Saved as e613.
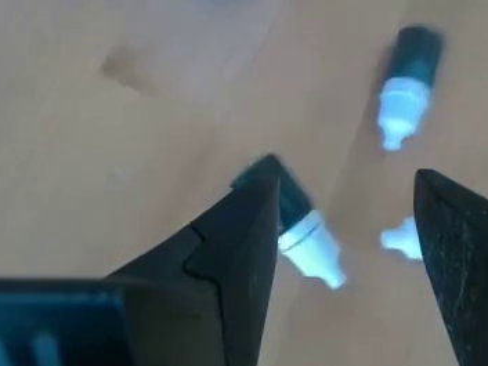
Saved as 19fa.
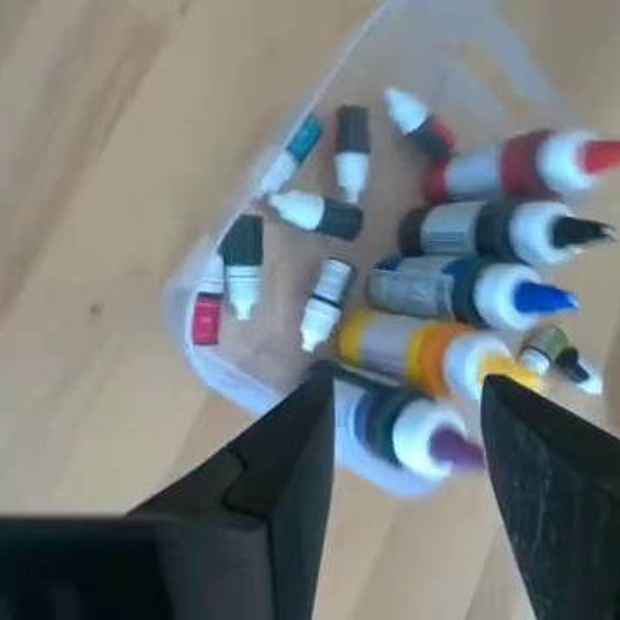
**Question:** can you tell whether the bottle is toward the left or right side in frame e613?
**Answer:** right

